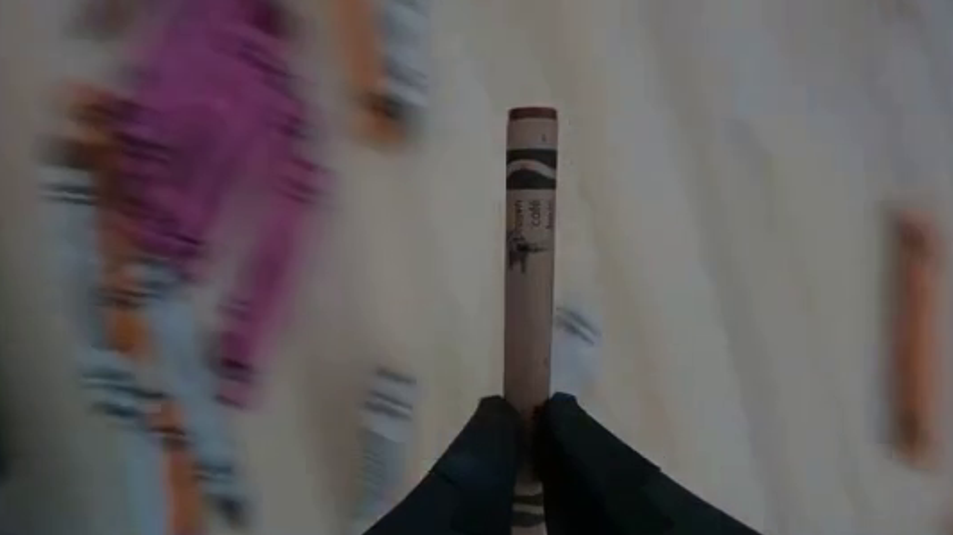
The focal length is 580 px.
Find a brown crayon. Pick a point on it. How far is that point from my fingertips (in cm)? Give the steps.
Where the fingertips would meet: at (525, 424), depth ≈ 10.9 cm
Brown crayon: at (918, 238), depth ≈ 19.3 cm
Ahead = object depth - fingertip depth = 19.3 - 10.9 = 8.4 cm
Right of the fingertips ≈ 14.1 cm
Down from the fingertips ≈ -4.8 cm
Distance = √(ahead² + right² + down²) = √(8.4² + 14.1² + (-4.8)²) = 17.1 cm
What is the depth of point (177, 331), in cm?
18.6
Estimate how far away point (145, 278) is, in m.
0.186
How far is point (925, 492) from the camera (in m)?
0.191
